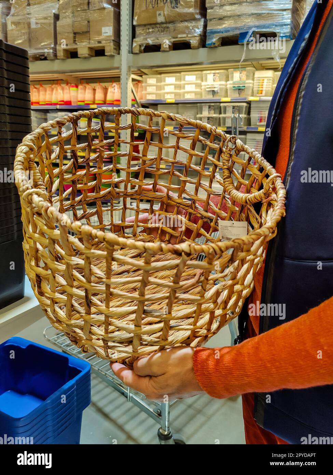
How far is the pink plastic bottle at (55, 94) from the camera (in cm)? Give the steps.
Edge pixels: (54, 85), (54, 105)
Physical size: about 20.1 cm
Size in pixels = 105 - 85 = 20 px
Focal length: about 320 px
Distance = focal length * physical size / size in pixels = 320 * 20.1 / 20 = 321.6 cm
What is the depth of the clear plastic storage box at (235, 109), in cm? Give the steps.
Edge pixels: (220, 109), (250, 108)
Physical size: about 23.2 cm
Size in pixels = sqrt((250 - 220)^2 + (109 - 108)^2) = 30 px
Distance = focal length * physical size / size in pixels = 320 * 23.2 / 30 = 247.5 cm
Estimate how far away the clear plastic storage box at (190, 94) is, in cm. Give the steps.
Edge pixels: (181, 95), (201, 94)
Physical size: about 16.9 cm
Size in pixels = sqrt((201 - 181)^2 + (95 - 94)^2) = 20 px
Distance = focal length * physical size / size in pixels = 320 * 16.9 / 20 = 270.4 cm
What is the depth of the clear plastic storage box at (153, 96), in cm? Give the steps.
Edge pixels: (142, 95), (161, 96)
Physical size: about 15.7 cm
Size in pixels = sqrt((161 - 142)^2 + (96 - 95)^2) = 19 px
Distance = focal length * physical size / size in pixels = 320 * 15.7 / 19 = 264.4 cm
